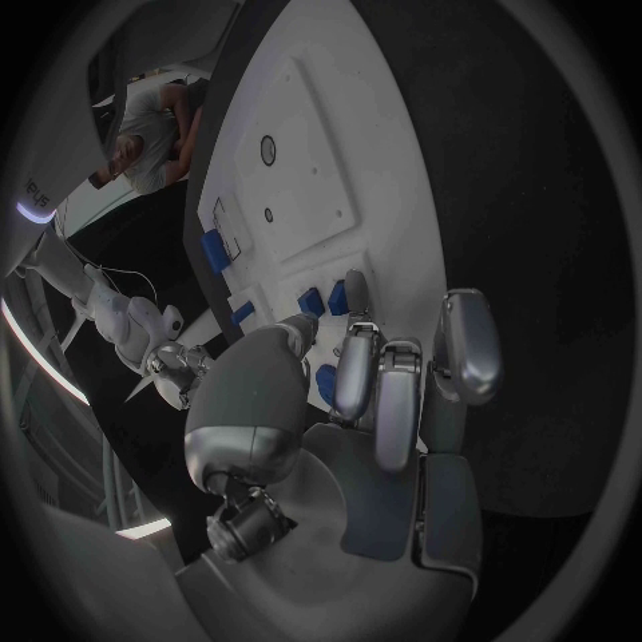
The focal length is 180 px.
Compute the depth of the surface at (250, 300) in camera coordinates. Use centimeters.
25.8 cm

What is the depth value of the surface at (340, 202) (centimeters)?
11.1 cm

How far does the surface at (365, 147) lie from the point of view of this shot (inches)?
3.6 in

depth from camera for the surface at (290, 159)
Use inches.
4.6 in

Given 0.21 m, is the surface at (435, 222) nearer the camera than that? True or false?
true

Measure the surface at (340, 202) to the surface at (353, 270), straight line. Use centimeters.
3.9 cm

